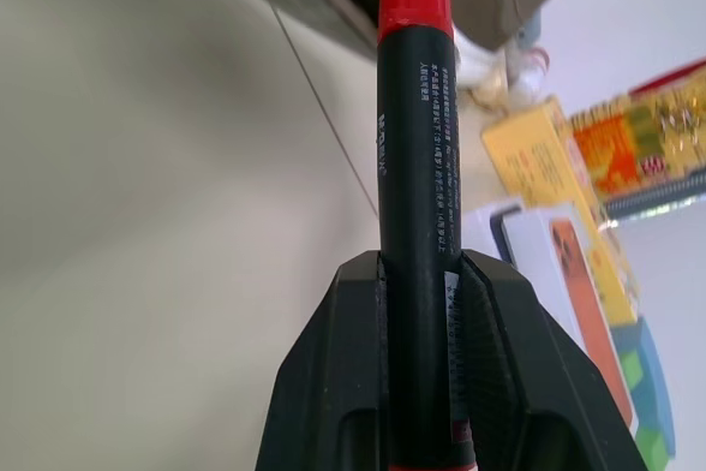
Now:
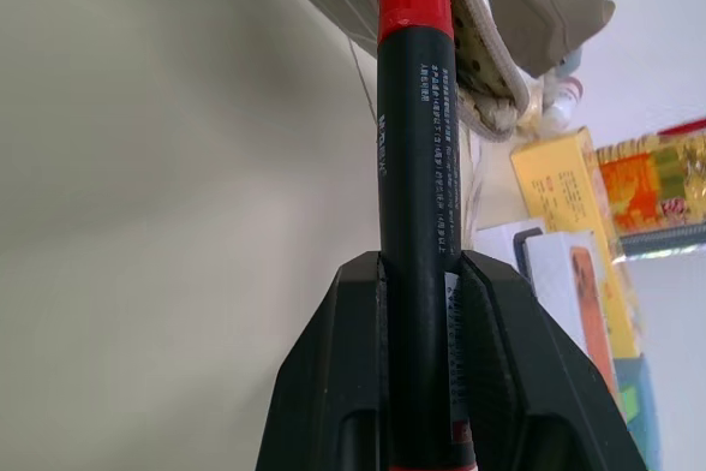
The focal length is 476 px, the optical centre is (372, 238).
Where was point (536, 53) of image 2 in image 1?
[488, 27]
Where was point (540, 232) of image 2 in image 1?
[519, 209]
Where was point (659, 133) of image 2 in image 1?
[630, 93]
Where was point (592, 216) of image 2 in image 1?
[570, 186]
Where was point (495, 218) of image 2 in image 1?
[472, 201]
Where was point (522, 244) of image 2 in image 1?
[500, 224]
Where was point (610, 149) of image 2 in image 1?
[583, 115]
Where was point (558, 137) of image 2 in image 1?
[528, 110]
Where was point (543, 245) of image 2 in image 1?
[522, 223]
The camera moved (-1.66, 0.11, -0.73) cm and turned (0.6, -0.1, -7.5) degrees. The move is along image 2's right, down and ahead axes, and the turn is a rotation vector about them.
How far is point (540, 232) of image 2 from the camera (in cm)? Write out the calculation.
In image 1: (519, 209)
Lens distortion: small
Without the rotation = (519, 209) rotated by (-0.6, 0.1, 7.5) degrees = (522, 233)
Parallax in x = 522 - 540 = -18 px
Pixels from centre = 522 - 372 = 150 px
Depth = (focal length · move right - pixels from centre · move ahead) / parallax = (476 · (-1.66) - 150 · (-0.73)) / (-18) = (-790.16 - (-109.5)) / (-18) = -680.66 / (-18) = 37.8 cm
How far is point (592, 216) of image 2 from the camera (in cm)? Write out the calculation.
In image 1: (570, 186)
Lens distortion: small
Without the rotation = (570, 186) rotated by (-0.6, 0.1, 7.5) degrees = (576, 217)
Parallax in x = 576 - 592 = -16 px
Pixels from centre = 576 - 372 = 204 px
Depth = (focal length · move right - pixels from centre · move ahead) / parallax = (476 · (-1.66) - 204 · (-0.73)) / (-16) = (-790.16 - (-148.92)) / (-16) = -641.24 / (-16) = 40.1 cm
